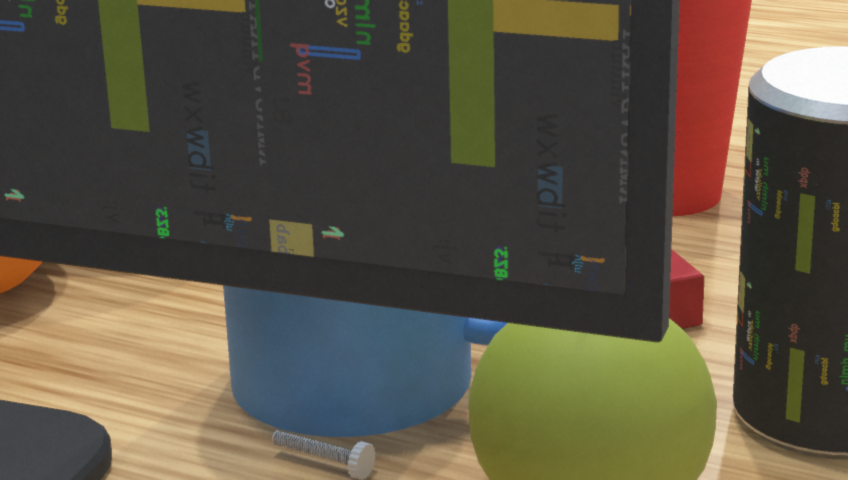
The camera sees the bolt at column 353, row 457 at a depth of 0.56 metres.
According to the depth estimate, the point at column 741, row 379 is 0.58 metres from the camera.
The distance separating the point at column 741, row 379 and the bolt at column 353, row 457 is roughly 0.13 metres.
